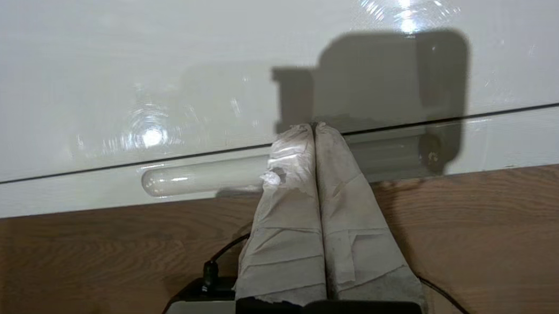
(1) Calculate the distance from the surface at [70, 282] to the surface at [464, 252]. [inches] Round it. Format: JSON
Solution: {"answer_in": 44}
